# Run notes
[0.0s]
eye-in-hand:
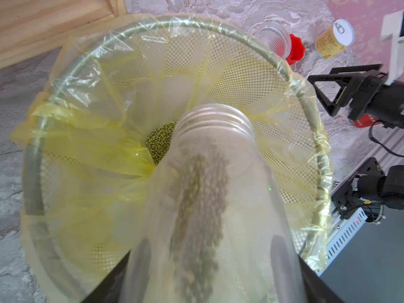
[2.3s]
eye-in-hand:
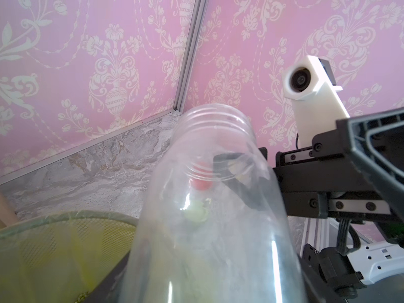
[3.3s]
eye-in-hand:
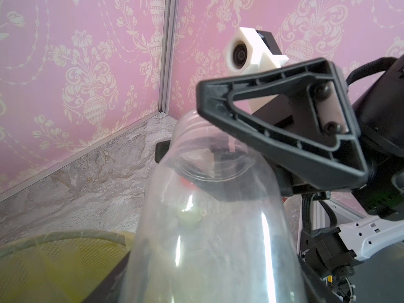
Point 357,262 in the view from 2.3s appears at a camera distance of 34.7 cm.
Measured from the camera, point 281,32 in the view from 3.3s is 50.4 cm away.
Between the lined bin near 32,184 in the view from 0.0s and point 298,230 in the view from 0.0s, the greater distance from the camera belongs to point 298,230 in the view from 0.0s.
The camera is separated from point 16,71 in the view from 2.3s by 36.7 cm.
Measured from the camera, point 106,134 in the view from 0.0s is 17.3 cm away.
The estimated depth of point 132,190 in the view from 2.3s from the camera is 50.7 cm.
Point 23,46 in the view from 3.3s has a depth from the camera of 36.7 cm.
